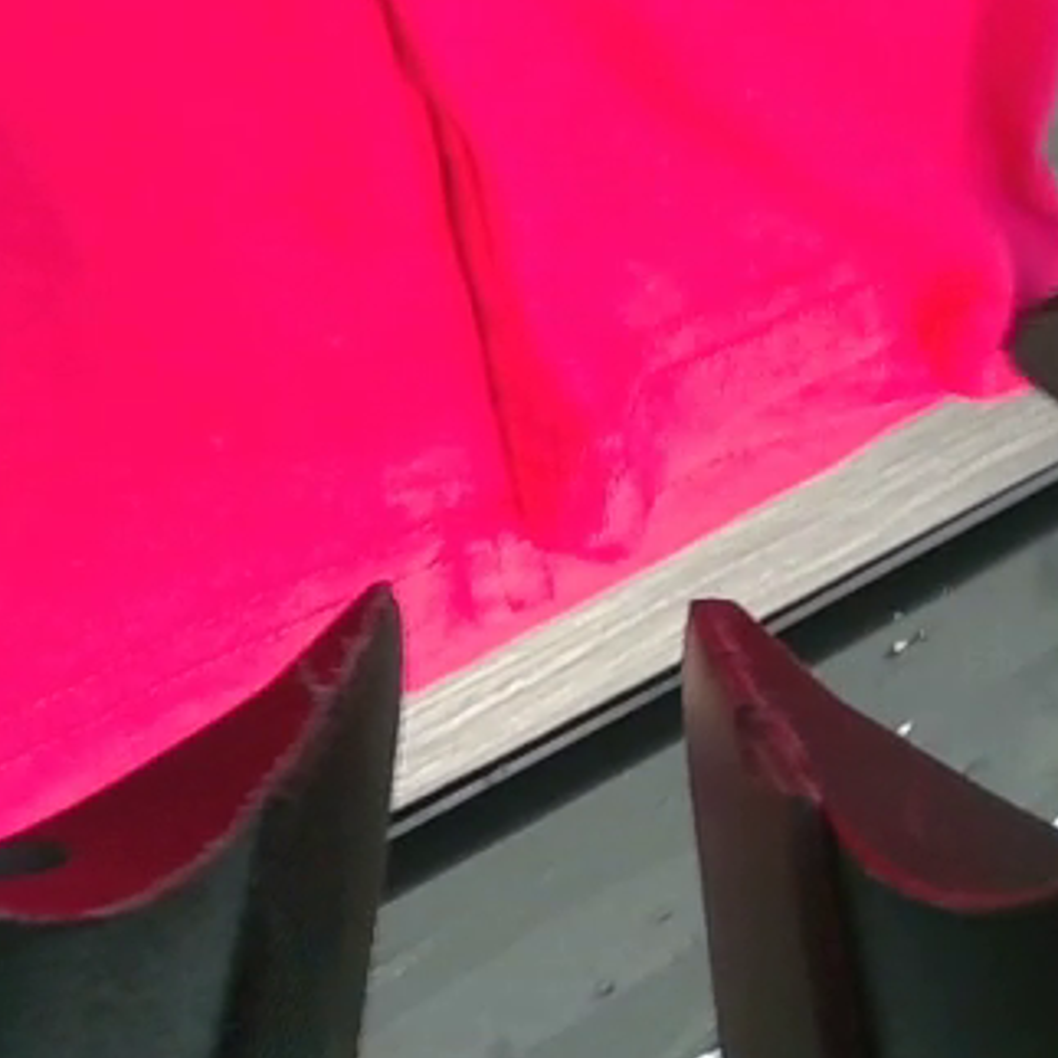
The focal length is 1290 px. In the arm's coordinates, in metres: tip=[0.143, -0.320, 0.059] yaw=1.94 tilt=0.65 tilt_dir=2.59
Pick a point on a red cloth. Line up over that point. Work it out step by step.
Red cloth: pixel (178, 158)
Going straight down, the gripper lands at: (391, 462)
Error right in the image ~ -0.025 m
Error up in the image ~ 0.047 m
Image right, in the arm's axes = (cos(yaw), sin(yaw)) = (cos(1.94), sin(1.94)) = (-0.361, 0.933)
Image up, in the arm's axes = (-sin(yaw), cos(yaw)) = (-0.933, -0.361)
Move = error right * image right + error up * image up = -0.025 * (-0.361, 0.933) + 0.047 * (-0.933, -0.361) = (-0.035, -0.040) m
Target = tip + move = (0.143, -0.320) + (-0.035, -0.040) = (0.108, -0.360) m
Distance to move = sqrt((-0.035)**2 + (-0.040)**2) = 0.053 m
Already lined up (within 0.02 m)? 0.053 >= 0.02, so no
